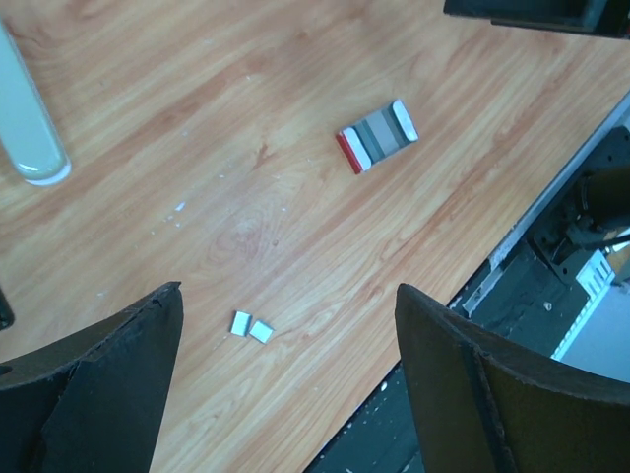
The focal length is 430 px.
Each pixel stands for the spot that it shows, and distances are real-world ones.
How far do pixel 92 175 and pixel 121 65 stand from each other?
0.270ft

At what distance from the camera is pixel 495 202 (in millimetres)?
421

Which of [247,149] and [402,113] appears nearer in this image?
[247,149]

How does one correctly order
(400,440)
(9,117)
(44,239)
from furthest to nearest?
1. (400,440)
2. (44,239)
3. (9,117)

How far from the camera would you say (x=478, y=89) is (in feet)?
1.397

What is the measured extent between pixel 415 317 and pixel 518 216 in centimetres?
35.3

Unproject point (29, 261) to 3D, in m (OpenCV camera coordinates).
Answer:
(-0.183, 0.016, 0.261)

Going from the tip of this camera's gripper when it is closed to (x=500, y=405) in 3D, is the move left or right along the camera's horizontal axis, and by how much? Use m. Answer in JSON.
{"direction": "right", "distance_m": 0.042}

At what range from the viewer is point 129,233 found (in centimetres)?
28.7

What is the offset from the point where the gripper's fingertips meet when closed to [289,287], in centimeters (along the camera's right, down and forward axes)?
(-1.0, 2.1, 18.1)

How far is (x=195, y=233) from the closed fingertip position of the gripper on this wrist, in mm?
175

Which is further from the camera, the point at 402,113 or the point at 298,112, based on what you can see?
the point at 402,113

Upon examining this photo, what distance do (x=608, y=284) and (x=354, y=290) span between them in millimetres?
306

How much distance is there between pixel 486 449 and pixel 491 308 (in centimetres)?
34.9

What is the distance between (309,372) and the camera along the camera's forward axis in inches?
13.00

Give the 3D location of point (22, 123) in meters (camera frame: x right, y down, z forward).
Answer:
(-0.166, -0.064, 0.231)

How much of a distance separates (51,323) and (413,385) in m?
0.242

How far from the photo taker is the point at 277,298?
32.5 centimetres

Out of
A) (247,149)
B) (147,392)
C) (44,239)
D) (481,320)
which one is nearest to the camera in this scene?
(147,392)

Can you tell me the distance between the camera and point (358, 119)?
0.368 meters

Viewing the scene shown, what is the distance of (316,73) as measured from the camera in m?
0.356

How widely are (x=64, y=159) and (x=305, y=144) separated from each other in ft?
0.577

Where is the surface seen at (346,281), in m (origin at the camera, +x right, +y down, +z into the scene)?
(0.026, 0.037, 0.350)

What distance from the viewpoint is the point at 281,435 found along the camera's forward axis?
12.47 inches

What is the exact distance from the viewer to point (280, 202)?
1.093 ft

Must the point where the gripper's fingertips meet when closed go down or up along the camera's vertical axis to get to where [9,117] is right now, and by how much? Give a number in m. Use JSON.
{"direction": "up", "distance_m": 0.085}

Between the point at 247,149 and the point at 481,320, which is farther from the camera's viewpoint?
the point at 481,320
